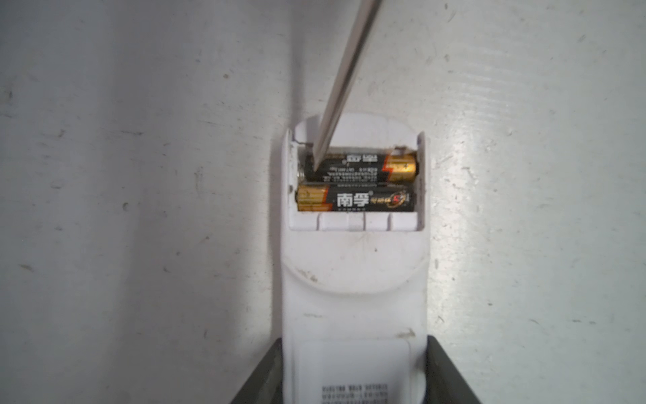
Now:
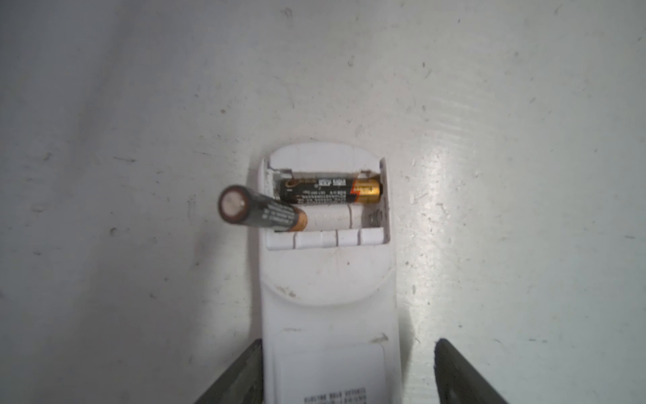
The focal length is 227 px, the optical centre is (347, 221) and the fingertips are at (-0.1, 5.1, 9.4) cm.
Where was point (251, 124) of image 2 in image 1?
[255, 88]
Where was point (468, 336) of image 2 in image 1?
[499, 316]
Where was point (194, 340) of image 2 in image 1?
[207, 315]
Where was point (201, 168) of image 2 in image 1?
[206, 138]
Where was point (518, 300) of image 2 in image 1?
[560, 276]
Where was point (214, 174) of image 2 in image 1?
[220, 144]
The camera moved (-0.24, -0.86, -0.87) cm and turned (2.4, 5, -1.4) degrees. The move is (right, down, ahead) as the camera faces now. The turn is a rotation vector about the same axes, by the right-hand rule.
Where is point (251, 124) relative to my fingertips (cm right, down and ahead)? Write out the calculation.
Same point in image 1: (255, 88)
Lens distortion: small
Corrected for the turn = (255, 88) rotated by (-2.4, -5, 1.4) degrees = (237, 93)
Disparity in y = 93 − 124 = -31 px
Pixels from centre = 93 − 221 = -128 px
Depth = (focal length × move down − pixels from centre × move ahead) / disparity = (227 × (-0.86) − (-128) × (-0.87)) / (-31) = (-195.22 − 111.36) / (-31) = -306.58 / (-31) = 9.9 cm
Right of the camera ≈ -4.2 cm
Down from the camera ≈ -4.0 cm
Offset = (right, down, depth) − fingertips = (-4.2, -4.0, 9.9) − (-0.1, 5.1, 9.4) = (-4.1, -9.1, 0.5) cm
Between the fingers? no
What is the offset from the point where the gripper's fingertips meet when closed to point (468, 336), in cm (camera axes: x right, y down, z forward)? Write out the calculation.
Same point in image 1: (499, 316)
Lens distortion: small, but non-square pixels can throw off triangulation
Depth by eye ≈ 11.3 cm
Right of the camera ≈ 5.9 cm
Down from the camera ≈ 5.3 cm
Offset = (right, down, depth) − fingertips = (5.9, 5.3, 11.3) − (-0.1, 5.1, 9.4) = (6.0, 0.2, 1.9) cm
Between the fingers? no
